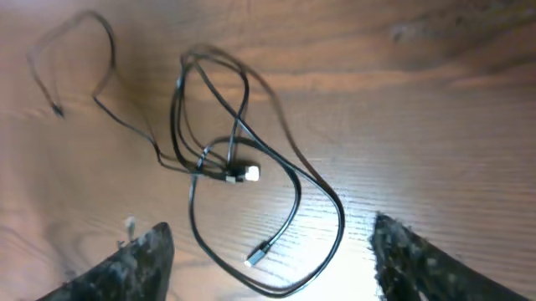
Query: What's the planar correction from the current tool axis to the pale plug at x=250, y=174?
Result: Shift 1.6 cm to the left and 6.7 cm down.
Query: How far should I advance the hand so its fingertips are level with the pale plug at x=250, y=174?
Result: Close to 16.9 cm.
